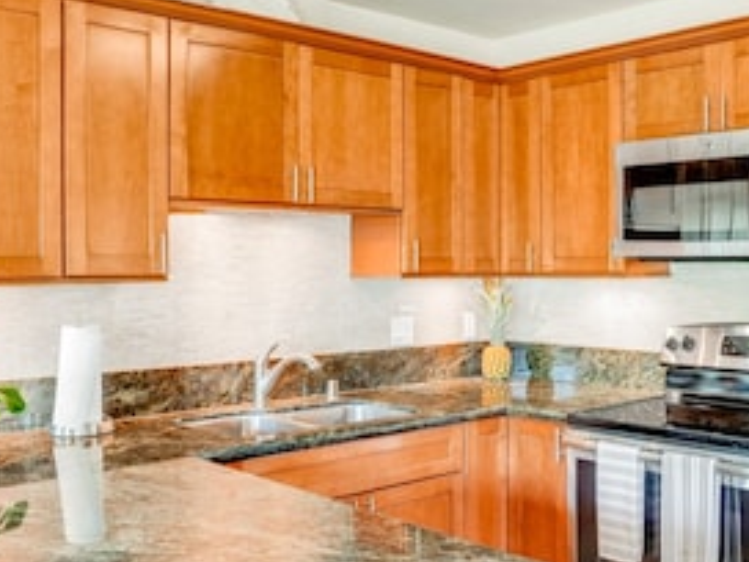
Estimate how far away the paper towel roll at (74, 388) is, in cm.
270.3
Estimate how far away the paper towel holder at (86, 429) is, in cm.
270.5
